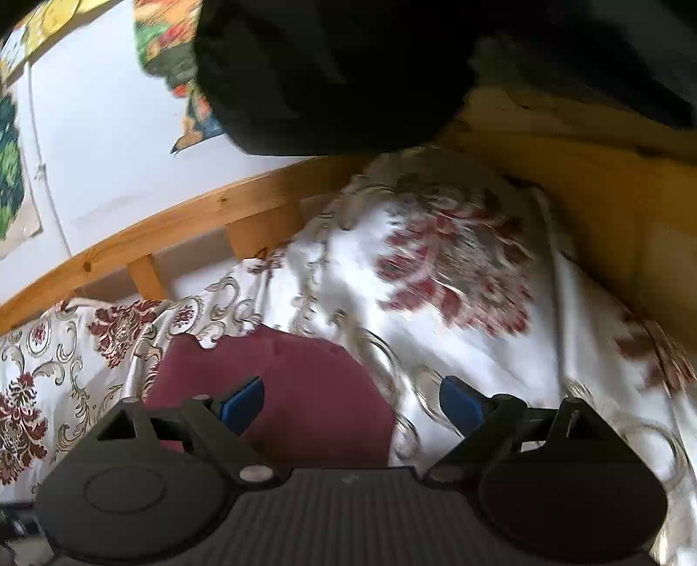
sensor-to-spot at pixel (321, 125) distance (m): 0.214
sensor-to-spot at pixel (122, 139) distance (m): 0.402
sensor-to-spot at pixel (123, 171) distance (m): 0.427
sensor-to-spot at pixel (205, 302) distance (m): 0.426
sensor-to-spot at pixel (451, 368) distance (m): 0.224
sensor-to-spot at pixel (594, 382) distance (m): 0.173
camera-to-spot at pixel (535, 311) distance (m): 0.233
